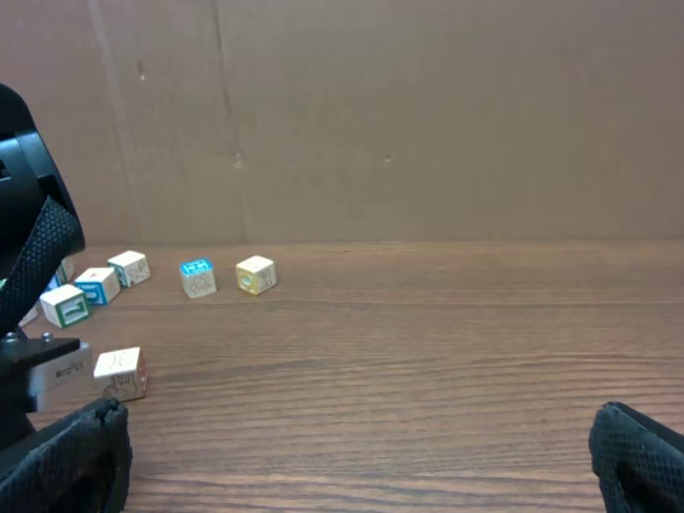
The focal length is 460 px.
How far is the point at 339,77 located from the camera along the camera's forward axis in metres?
0.552

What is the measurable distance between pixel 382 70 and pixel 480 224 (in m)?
0.239

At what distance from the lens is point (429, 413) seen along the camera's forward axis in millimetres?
341

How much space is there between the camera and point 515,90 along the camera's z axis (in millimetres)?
545

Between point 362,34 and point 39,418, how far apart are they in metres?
0.485

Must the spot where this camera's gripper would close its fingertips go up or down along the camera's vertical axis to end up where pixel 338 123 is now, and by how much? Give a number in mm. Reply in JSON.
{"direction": "up", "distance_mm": 200}

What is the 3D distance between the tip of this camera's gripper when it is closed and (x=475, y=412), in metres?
0.274

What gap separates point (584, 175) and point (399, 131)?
250mm

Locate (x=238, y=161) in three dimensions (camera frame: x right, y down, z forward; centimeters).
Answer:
(-13.2, -12.3, 60.6)

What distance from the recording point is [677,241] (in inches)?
23.36

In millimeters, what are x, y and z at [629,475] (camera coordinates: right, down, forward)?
(52, 39, 79)

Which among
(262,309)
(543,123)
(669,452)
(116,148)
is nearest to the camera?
(669,452)

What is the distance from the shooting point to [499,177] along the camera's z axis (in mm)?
592

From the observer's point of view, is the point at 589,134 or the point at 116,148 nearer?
the point at 589,134

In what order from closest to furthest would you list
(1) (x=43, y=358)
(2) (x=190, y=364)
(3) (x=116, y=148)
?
(1) (x=43, y=358) < (2) (x=190, y=364) < (3) (x=116, y=148)

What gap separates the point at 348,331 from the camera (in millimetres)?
444

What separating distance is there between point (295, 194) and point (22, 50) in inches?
14.24

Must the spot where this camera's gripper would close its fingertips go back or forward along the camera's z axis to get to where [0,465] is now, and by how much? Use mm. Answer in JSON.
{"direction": "back", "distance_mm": 28}

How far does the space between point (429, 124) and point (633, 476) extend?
535 millimetres

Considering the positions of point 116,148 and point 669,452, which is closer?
point 669,452

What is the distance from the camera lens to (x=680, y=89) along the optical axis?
1.738ft

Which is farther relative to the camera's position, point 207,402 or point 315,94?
point 315,94

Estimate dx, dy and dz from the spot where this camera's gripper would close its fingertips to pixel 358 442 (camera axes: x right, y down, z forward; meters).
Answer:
(0.006, 0.095, 0.227)

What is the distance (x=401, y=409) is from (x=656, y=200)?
1.599 feet

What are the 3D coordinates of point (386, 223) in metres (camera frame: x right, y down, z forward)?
(0.062, -0.046, 0.629)

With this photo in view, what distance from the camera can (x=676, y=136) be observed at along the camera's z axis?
0.553 m

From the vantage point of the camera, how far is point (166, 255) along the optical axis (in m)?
0.627
